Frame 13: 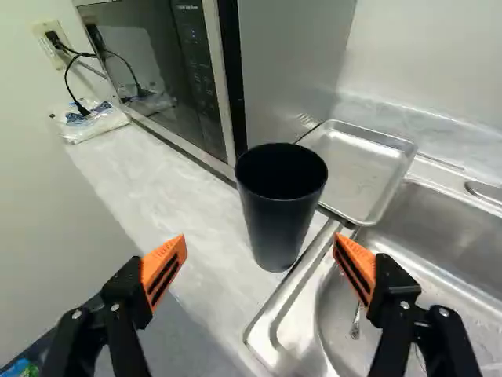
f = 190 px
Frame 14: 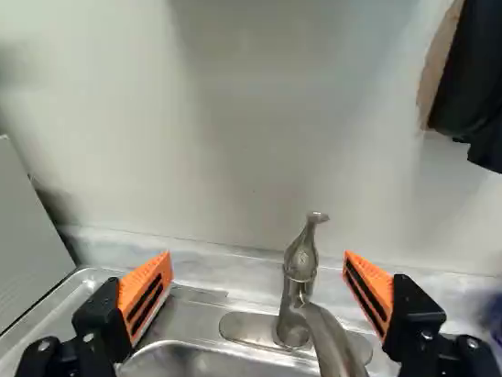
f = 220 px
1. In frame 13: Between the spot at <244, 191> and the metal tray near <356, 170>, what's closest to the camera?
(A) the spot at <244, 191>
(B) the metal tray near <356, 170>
A
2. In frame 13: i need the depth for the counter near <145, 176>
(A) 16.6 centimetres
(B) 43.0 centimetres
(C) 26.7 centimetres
B
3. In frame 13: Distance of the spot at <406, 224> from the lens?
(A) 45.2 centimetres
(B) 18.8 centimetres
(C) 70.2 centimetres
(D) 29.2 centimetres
A
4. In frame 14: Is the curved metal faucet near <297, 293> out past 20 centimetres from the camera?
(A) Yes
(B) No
A
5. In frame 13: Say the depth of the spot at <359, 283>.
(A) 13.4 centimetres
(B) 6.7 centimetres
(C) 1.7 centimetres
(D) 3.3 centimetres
A
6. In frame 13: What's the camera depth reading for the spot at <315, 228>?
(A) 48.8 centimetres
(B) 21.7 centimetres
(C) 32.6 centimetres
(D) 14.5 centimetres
C
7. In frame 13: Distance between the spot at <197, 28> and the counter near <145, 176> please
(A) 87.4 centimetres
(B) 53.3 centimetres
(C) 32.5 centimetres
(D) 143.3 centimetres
C
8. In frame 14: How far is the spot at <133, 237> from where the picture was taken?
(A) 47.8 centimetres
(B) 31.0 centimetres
A
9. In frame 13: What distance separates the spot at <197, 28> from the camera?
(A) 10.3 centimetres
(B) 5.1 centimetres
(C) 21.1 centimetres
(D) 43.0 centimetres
C
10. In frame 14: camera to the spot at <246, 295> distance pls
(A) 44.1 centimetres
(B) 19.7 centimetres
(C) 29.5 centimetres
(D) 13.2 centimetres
A
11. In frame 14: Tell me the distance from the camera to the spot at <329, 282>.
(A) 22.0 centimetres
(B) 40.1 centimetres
B
